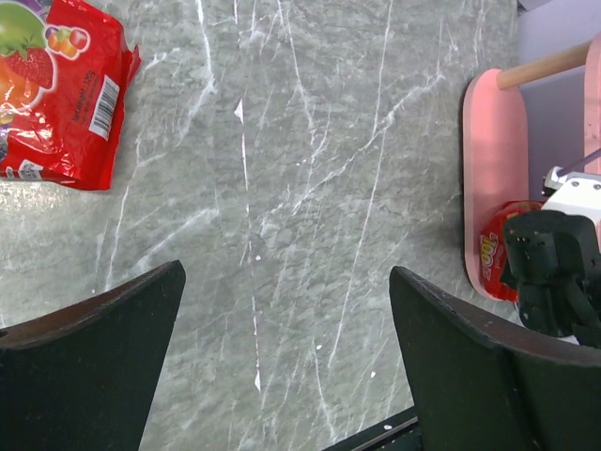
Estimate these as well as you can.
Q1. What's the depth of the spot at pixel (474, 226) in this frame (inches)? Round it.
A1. 23 inches

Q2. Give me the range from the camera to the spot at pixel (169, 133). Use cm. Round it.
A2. 36 centimeters

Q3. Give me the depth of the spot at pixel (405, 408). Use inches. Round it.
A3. 22 inches

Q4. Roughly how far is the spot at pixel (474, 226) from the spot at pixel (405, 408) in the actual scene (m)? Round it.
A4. 0.30 meters

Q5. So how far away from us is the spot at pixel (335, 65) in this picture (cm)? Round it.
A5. 47 centimeters

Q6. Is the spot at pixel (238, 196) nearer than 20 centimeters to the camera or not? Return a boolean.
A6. false

